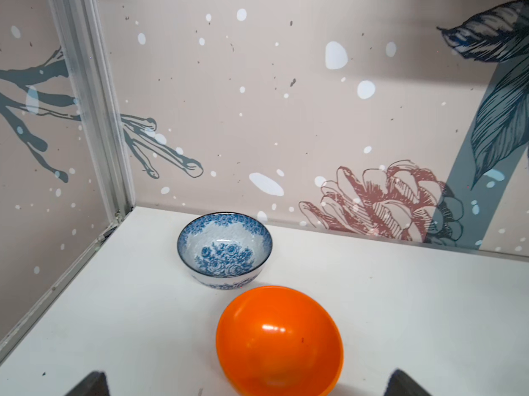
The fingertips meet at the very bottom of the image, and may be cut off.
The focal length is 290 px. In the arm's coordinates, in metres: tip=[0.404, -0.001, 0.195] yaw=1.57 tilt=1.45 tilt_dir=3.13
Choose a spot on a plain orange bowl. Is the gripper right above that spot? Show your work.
Plain orange bowl: pixel (280, 351)
Where the gripper would land: below the image
Error right in the image ≈ 0.047 m
Error up in the image ≈ 0.122 m
Image right, in the arm's axes = (cos(yaw), sin(yaw)) = (cos(1.57), sin(1.57)) = (0.001, 1.000)
Image up, in the arm's axes = (-sin(yaw), cos(yaw)) = (-1.000, 0.001)
Move = error right · image right + error up · image up = 0.047 · (0.001, 1.000) + 0.122 · (-1.000, 0.001) = (-0.122, 0.047) m
New position = tip + move = (0.404, -0.001) + (-0.122, 0.047) = (0.282, 0.046) m
Distance to move = √((-0.122)² + 0.047²) = 0.131 m
Lined up (within 0.02 m)? 0.131 ≥ 0.02, so no
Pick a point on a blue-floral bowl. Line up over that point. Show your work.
Blue-floral bowl: pixel (224, 242)
Where the gripper would land: below the image
Error right in the image ≈ -0.017 m
Error up in the image ≈ 0.275 m
Image right, in the arm's axes = (cos(yaw), sin(yaw)) = (cos(1.57), sin(1.57)) = (0.001, 1.000)
Image up, in the arm's axes = (-sin(yaw), cos(yaw)) = (-1.000, 0.001)
Move = error right · image right + error up · image up = -0.017 · (0.001, 1.000) + 0.275 · (-1.000, 0.001) = (-0.275, -0.017) m
New position = tip + move = (0.404, -0.001) + (-0.275, -0.017) = (0.129, -0.018) m
Distance to move = √((-0.275)² + (-0.017)²) = 0.276 m
Lined up already (within 0.02 m)? 0.276 ≥ 0.02, so no
